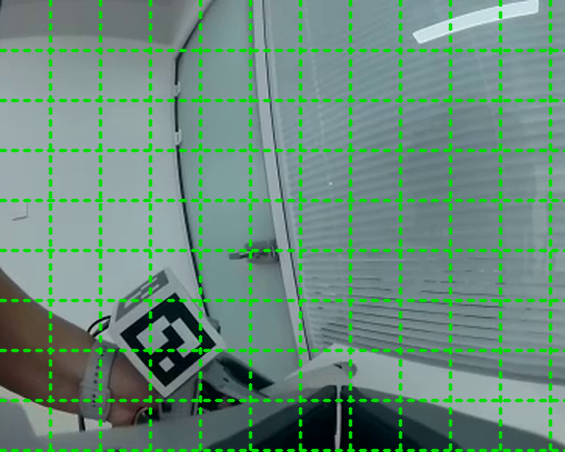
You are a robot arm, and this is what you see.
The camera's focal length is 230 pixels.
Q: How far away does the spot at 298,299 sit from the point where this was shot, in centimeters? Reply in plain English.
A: I'd estimate 71.3 centimeters.
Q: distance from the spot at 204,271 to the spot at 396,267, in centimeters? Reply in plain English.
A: I get 115.4 centimeters.
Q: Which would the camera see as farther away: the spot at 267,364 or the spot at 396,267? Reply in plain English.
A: The spot at 267,364 lies farther out.
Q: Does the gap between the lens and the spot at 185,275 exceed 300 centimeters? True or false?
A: false
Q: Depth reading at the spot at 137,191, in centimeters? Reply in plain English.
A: I'd estimate 137.7 centimeters.
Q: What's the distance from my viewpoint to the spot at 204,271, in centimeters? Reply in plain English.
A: The spot at 204,271 sits about 135.6 centimeters away.
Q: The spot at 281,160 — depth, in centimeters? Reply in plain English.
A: The spot at 281,160 sits about 72.3 centimeters away.
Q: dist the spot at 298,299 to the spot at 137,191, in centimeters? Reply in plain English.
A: roughly 121.9 centimeters
